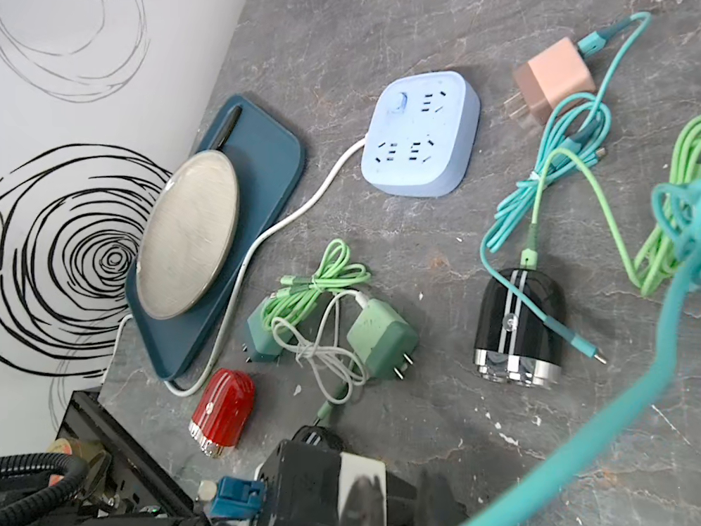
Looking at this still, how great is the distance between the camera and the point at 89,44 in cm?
67.5

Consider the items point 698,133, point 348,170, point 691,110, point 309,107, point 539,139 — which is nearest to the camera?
point 698,133

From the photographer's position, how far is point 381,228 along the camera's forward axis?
0.430 m

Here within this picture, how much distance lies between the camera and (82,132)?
2.264 feet

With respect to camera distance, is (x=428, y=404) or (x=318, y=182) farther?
(x=318, y=182)

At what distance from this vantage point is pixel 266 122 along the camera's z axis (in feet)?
1.943

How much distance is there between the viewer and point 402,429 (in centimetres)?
36.4

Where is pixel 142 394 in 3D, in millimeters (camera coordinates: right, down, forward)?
(-251, 148, 624)

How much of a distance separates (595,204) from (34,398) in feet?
2.463

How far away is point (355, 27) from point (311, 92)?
0.087 meters

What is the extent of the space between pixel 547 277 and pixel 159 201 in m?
0.547

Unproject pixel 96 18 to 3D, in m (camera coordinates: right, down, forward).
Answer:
(-0.346, -0.317, 0.674)

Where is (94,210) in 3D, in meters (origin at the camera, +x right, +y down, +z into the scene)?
(-0.362, -0.073, 0.718)

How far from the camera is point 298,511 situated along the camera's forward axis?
0.174 meters

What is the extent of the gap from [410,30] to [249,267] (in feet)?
0.968

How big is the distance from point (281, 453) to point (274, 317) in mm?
253

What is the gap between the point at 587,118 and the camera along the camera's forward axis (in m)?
0.321

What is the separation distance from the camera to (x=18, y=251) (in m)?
0.668

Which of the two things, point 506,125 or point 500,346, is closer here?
point 500,346

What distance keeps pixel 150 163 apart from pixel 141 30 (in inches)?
7.14

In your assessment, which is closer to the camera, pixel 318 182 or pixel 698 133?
pixel 698 133

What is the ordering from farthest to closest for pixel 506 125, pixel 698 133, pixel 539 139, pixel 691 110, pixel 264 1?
pixel 264 1
pixel 506 125
pixel 539 139
pixel 691 110
pixel 698 133

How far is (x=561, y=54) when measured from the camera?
32.1 centimetres
